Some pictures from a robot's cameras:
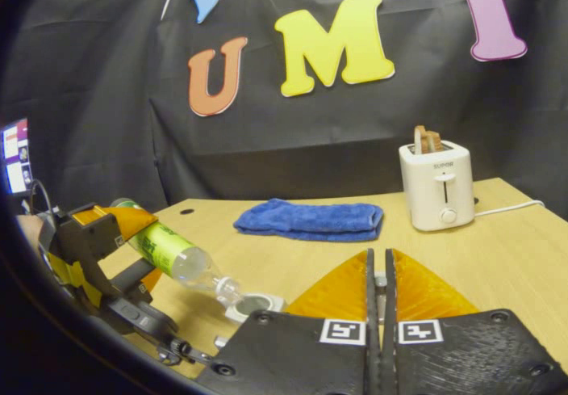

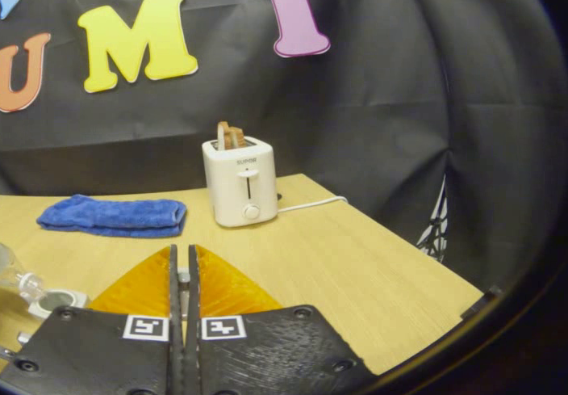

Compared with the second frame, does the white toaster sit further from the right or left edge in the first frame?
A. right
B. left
B.
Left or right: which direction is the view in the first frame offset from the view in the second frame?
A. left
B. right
A.
